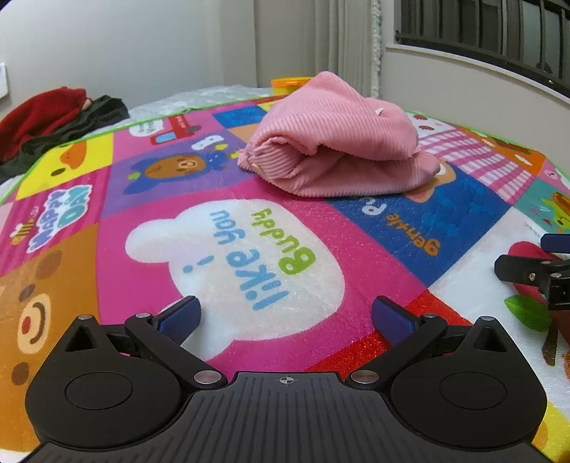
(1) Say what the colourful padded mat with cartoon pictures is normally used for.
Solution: Children playing on
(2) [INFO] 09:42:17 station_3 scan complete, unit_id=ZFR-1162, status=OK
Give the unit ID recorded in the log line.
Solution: ZFR-1162
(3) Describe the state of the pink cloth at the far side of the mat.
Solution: It is loosely folded over in a soft heap.
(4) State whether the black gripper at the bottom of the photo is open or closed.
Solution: Open
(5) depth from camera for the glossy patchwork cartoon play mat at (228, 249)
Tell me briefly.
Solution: About 185 mm.
